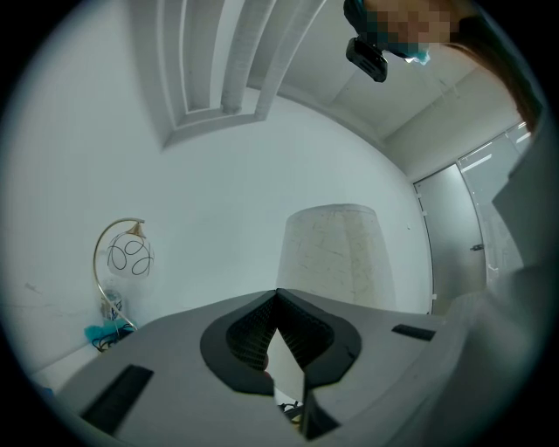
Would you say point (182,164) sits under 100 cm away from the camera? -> yes
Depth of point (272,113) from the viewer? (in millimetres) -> 836 mm
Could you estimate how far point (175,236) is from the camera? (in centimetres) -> 43.7 cm
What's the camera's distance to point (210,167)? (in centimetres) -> 56.0 cm
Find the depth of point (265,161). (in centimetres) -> 68.2 cm
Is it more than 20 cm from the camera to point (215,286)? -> yes
